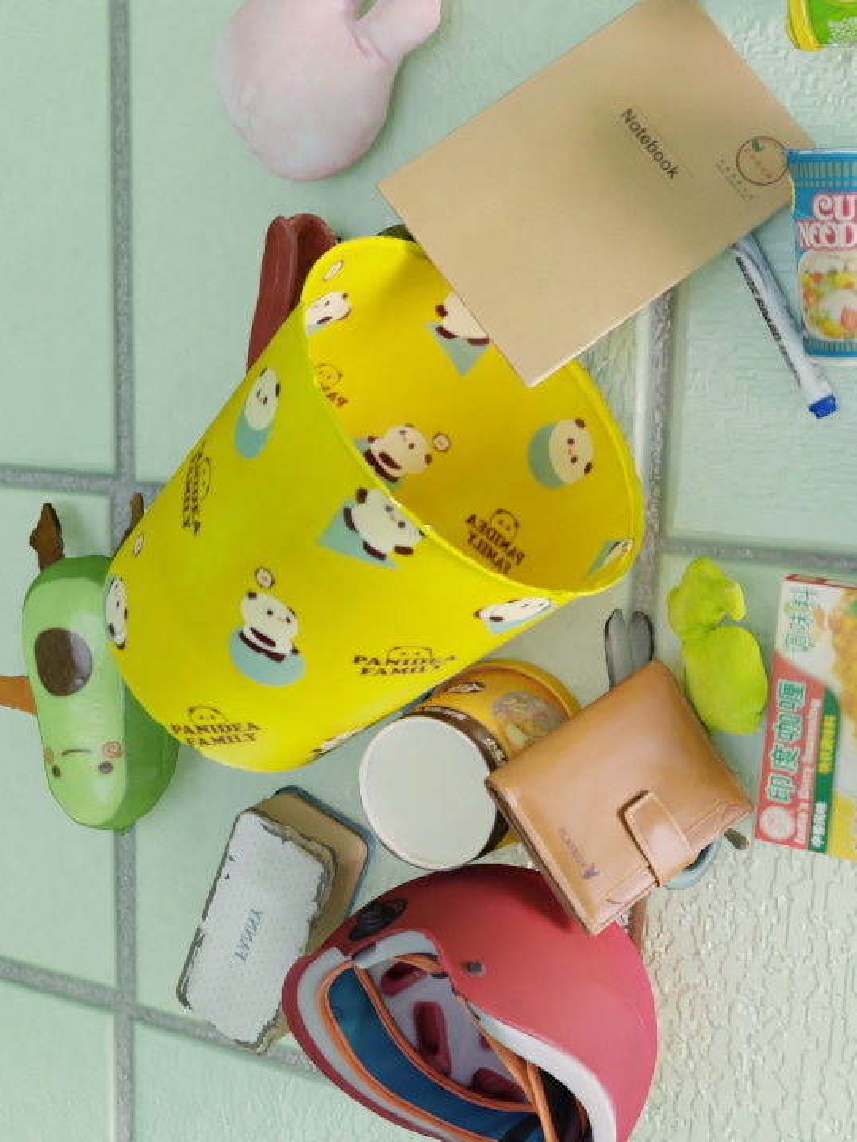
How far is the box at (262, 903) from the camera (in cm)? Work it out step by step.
Opposite edges: (323, 803), (211, 1025)
Physical size ~ 17.2 cm
Size in the image = sqrt((323 - 211)**2 + (1025 - 803)**2) = 249 px
Focal length ~ 1460 px
Distance from the camera = focal length * physical size / size in the image = 1460 * 17.2 / 249 = 100.9 cm
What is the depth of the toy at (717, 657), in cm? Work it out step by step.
Opposite edges: (695, 558), (741, 735)
Physical size ~ 10.6 cm
Size in the image = sqrt((741 - 695)**2 + (735 - 558)**2) = 183 px
Distance from the camera = focal length * physical size / size in the image = 1460 * 10.6 / 183 = 84.6 cm
